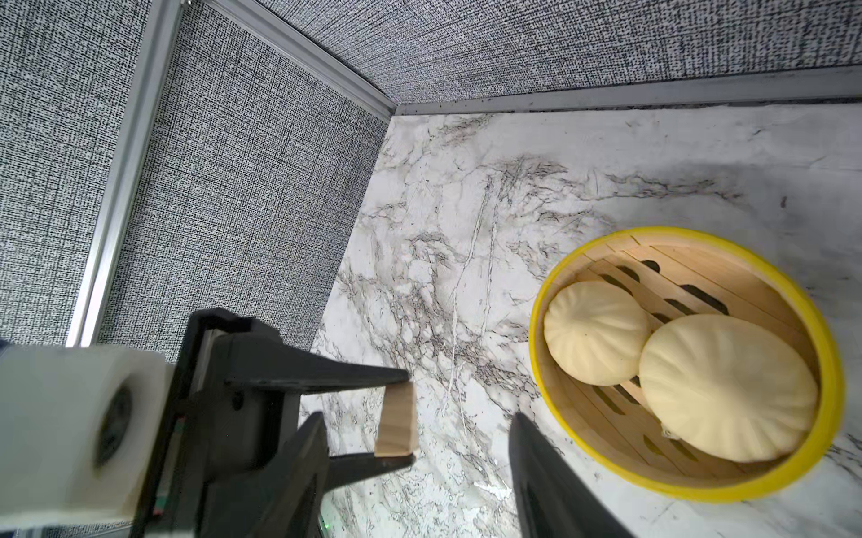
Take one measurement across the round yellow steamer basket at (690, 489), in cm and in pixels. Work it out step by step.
Real span ~ 15.2 cm
Edges: (628, 481), (745, 248)
Span in pixels = sqrt((745 - 628)**2 + (481 - 248)**2) = 261 px
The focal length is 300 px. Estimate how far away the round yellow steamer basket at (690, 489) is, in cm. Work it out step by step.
Depth = focal length * real span / span in pixels = 300 * 15.2 / 261 = 17.5 cm
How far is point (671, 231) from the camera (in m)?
0.20
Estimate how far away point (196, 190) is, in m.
0.56
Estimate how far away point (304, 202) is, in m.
0.68
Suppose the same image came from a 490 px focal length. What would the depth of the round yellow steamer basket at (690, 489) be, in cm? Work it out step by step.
Depth = focal length * real span / span in pixels = 490 * 15.2 / 261 = 28.5 cm
